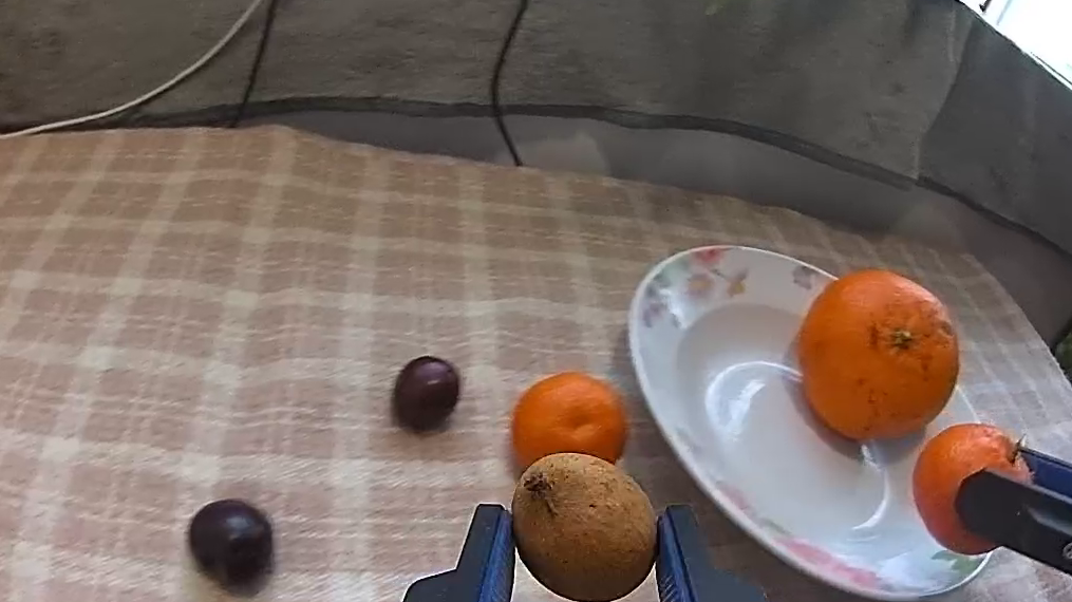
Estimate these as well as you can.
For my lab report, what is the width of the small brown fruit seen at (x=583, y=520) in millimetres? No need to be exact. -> 26 millimetres.
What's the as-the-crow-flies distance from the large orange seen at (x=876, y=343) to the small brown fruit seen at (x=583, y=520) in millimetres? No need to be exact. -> 172 millimetres.
